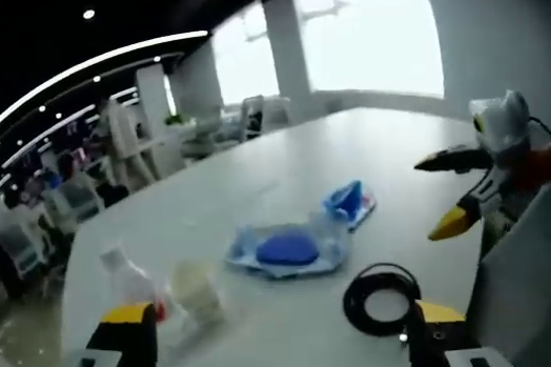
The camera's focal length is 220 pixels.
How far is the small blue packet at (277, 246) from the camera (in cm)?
39.5
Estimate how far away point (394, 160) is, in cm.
69.2
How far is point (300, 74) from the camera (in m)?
2.654
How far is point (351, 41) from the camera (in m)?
1.915
